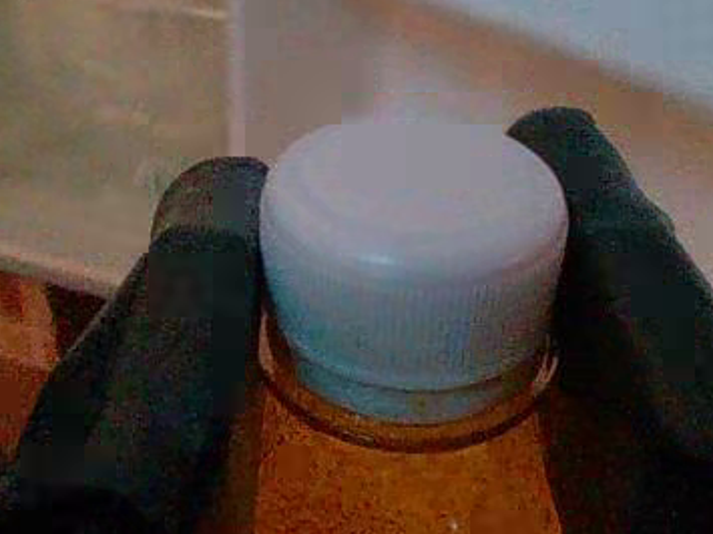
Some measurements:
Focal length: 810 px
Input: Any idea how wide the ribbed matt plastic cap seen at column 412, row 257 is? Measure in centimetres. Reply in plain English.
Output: Side to side, the width of the ribbed matt plastic cap seen at column 412, row 257 is about 2.6 centimetres.
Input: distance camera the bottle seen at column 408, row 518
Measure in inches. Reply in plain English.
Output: The camera sees the bottle seen at column 408, row 518 at a depth of 3.2 inches.
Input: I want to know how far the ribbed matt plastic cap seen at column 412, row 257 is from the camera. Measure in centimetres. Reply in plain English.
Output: The camera is separated from the ribbed matt plastic cap seen at column 412, row 257 by 6.7 centimetres.
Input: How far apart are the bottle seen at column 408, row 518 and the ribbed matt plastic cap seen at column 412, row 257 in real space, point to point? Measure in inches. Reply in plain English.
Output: The bottle seen at column 408, row 518 and the ribbed matt plastic cap seen at column 412, row 257 are 1.2 inches apart.
